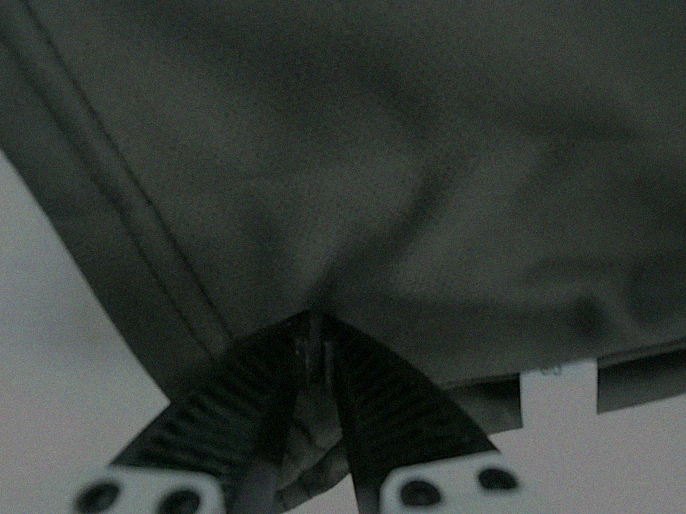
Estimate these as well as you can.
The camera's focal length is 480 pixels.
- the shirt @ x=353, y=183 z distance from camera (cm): 10.8
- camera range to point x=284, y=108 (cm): 10.2
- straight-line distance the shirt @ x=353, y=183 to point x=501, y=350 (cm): 6.1
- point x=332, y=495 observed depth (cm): 15.0
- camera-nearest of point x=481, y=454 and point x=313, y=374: point x=481, y=454
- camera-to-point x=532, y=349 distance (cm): 12.9
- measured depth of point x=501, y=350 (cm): 12.9
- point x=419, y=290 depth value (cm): 12.0
